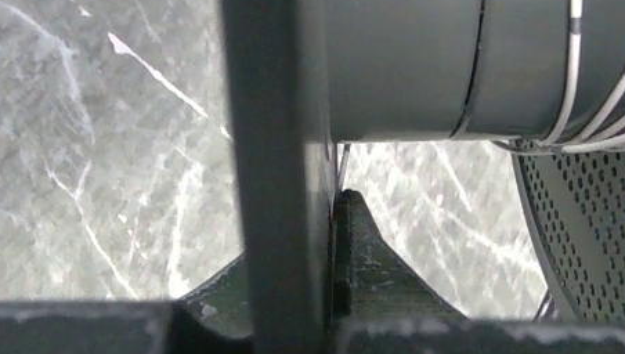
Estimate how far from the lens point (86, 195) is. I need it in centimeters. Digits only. 43.8
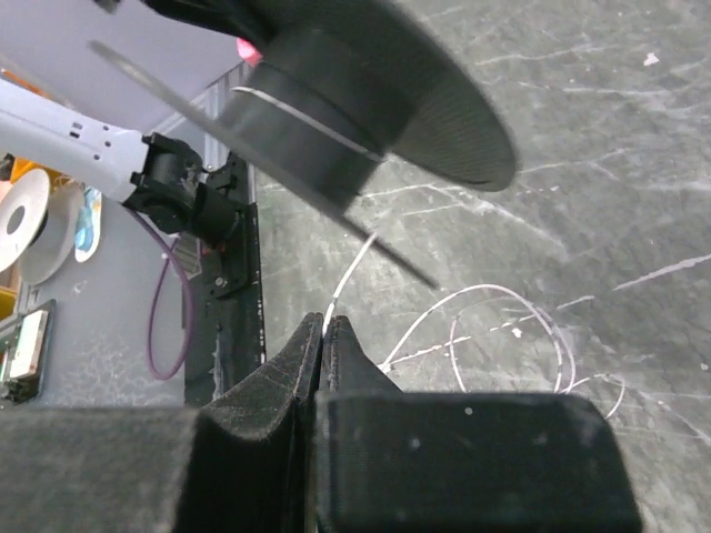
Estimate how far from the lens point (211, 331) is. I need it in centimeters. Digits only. 56.6
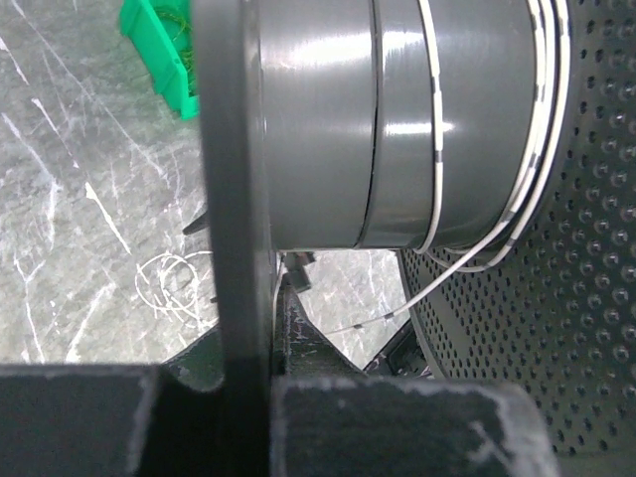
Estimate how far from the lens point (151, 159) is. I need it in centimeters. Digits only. 55.4
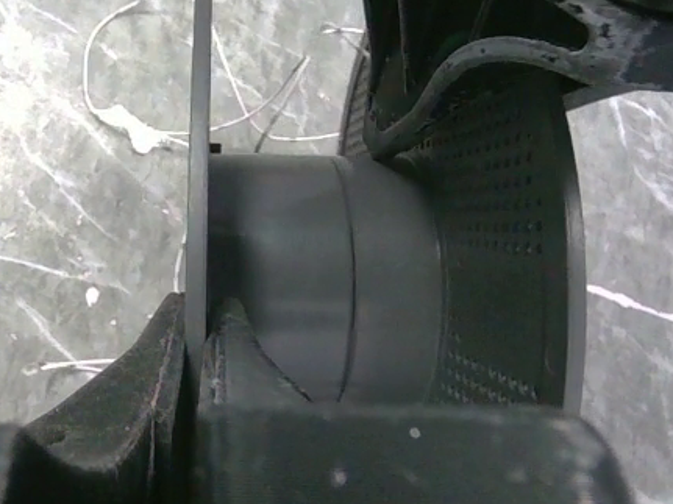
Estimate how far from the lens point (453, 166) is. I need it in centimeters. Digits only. 17.5
